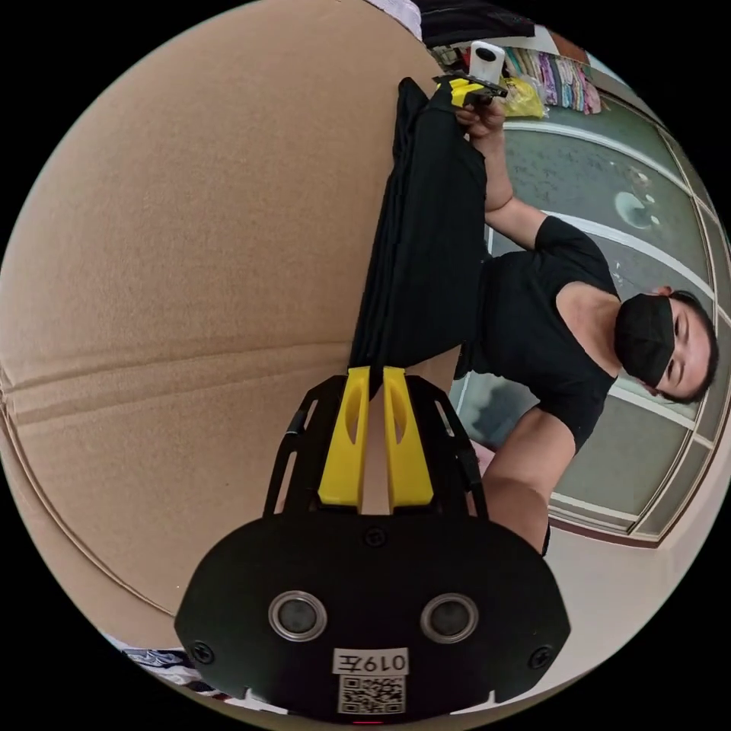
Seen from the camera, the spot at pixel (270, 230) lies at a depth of 144 mm.
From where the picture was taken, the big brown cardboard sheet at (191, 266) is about 109 mm away.
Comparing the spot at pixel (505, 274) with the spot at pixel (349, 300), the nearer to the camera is the spot at pixel (349, 300).
